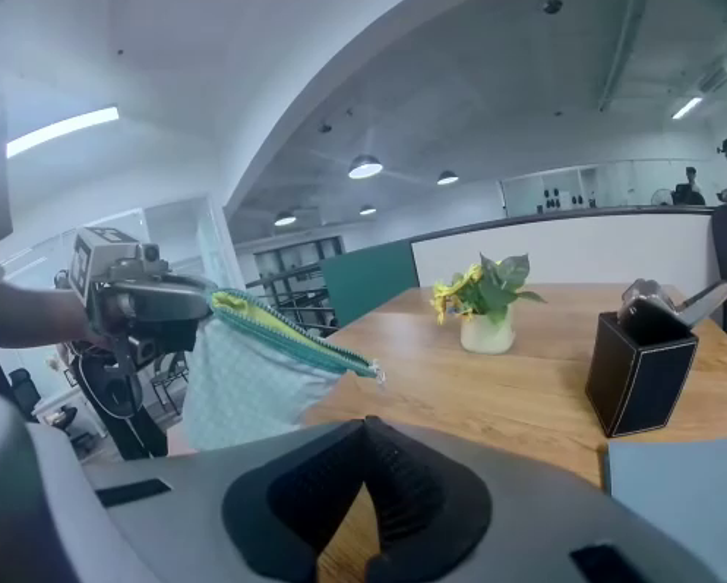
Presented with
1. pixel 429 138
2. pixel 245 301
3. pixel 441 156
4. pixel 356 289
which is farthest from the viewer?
pixel 441 156

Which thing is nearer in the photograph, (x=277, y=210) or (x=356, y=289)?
(x=356, y=289)

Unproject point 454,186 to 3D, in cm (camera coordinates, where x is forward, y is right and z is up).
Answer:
(514.9, 228.1, 268.5)

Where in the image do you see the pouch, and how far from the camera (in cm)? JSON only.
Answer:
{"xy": [243, 369], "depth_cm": 16.7}

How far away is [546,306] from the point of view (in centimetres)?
47.6

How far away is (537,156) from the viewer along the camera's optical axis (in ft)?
12.963

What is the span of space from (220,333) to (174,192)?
3331 millimetres

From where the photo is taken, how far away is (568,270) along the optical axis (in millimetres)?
568

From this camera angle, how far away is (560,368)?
0.883 ft

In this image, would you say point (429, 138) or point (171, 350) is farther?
point (429, 138)

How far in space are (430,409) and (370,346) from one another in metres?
0.273

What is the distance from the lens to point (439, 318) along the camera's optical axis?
423mm

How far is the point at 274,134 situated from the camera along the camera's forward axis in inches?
64.09

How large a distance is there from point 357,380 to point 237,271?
117.14 inches

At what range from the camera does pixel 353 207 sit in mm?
4971

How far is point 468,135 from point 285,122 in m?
3.945

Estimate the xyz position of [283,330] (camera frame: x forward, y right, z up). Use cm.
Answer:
(16.8, -6.4, -3.0)

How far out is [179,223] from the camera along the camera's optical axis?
2748mm
